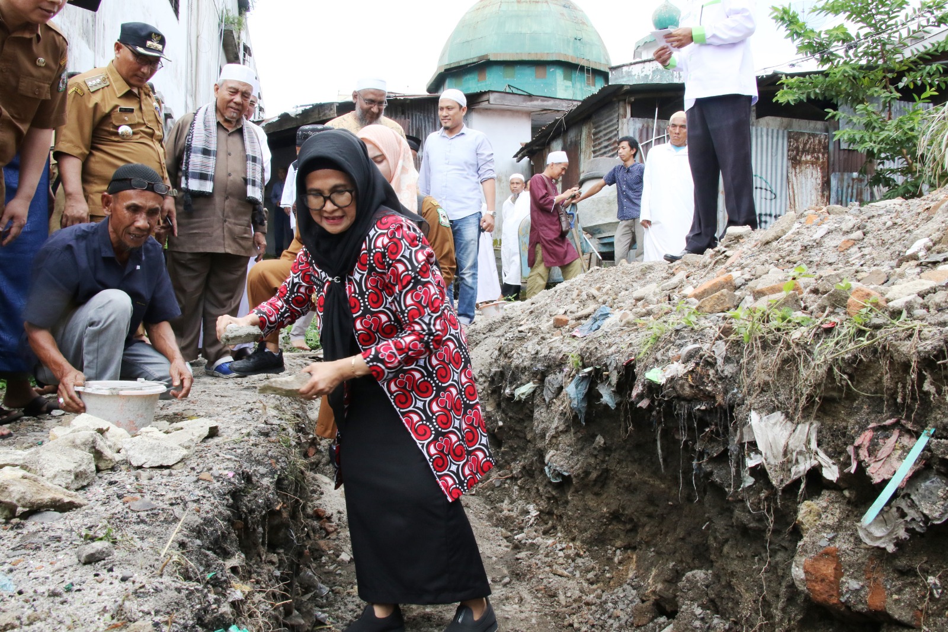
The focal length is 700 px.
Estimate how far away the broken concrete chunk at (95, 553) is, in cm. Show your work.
Edges: (77, 557), (113, 546)
Real span: about 10.1 cm
Span in pixels = sqrt((113 - 77)^2 + (557 - 546)^2) = 38 px
Depth = focal length * real span / span in pixels = 700 * 10.1 / 38 = 186.1 cm
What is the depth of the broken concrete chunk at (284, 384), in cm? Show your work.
Edges: (258, 390), (310, 377)
Real span: about 17.3 cm
Span in pixels = sqrt((310 - 258)^2 + (390 - 377)^2) = 54 px
Depth = focal length * real span / span in pixels = 700 * 17.3 / 54 = 224.3 cm
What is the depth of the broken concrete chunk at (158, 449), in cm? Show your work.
Edges: (121, 446), (186, 456)
Real span: about 24.4 cm
Span in pixels = sqrt((186 - 121)^2 + (456 - 446)^2) = 66 px
Depth = focal length * real span / span in pixels = 700 * 24.4 / 66 = 258.8 cm
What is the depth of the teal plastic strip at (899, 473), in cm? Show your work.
Edges: (933, 427), (864, 526)
Real span: about 34.1 cm
Span in pixels = sqrt((933 - 864)^2 + (526 - 427)^2) = 121 px
Depth = focal length * real span / span in pixels = 700 * 34.1 / 121 = 197.3 cm
